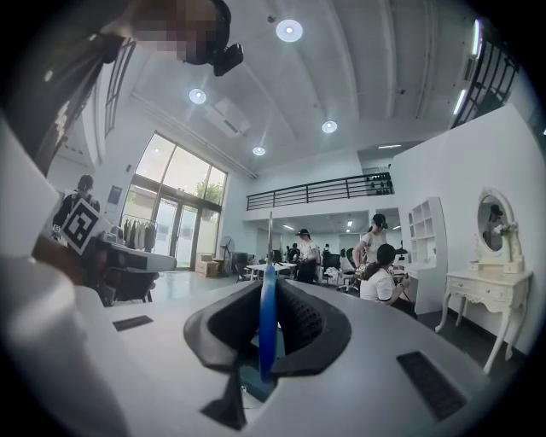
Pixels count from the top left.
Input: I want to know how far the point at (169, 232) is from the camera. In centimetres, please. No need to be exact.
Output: 365 centimetres.
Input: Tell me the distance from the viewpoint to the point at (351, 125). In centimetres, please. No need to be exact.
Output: 407 centimetres.
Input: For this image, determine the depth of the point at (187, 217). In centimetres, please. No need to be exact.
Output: 426 centimetres.
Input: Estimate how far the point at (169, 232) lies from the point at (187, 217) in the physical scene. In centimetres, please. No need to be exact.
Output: 86 centimetres.
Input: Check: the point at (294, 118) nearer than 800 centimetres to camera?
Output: Yes.
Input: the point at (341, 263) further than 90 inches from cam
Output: Yes.
